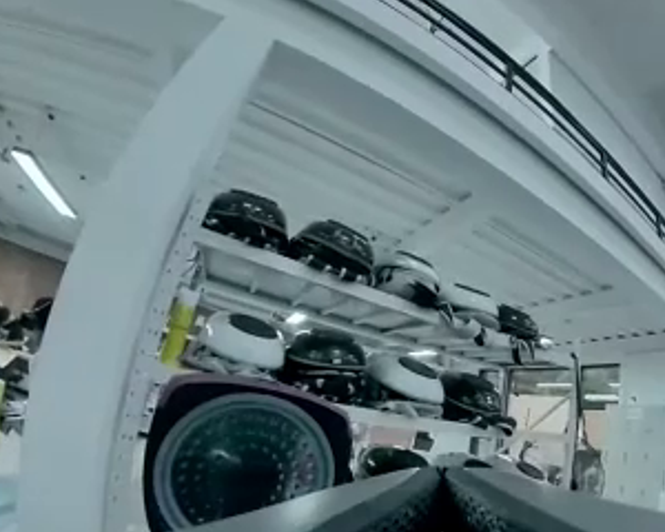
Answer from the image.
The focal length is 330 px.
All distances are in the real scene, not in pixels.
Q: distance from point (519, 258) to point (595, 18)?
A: 3.02 m
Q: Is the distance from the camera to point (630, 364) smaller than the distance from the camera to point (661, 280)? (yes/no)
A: no
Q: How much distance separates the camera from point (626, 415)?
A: 3.10 m
